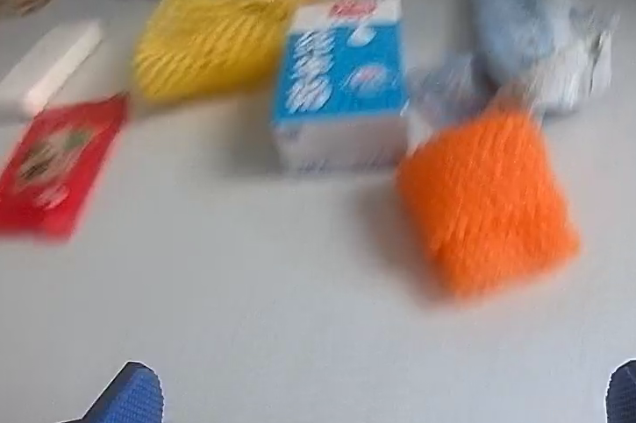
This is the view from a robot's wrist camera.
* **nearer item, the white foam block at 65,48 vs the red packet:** The red packet.
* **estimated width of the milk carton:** 63 millimeters.
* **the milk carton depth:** 247 millimeters.
